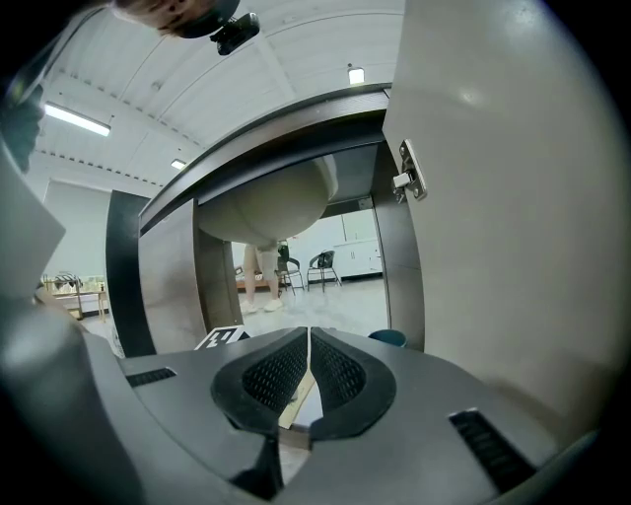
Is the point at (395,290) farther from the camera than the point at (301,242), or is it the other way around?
the point at (301,242)
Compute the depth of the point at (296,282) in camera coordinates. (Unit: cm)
318.2 centimeters
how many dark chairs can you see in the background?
two
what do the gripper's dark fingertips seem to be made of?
they look like textured black rubber or plastic.
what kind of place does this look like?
a bright indoor room, maybe a lab
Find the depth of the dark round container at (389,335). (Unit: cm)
26.7 centimeters
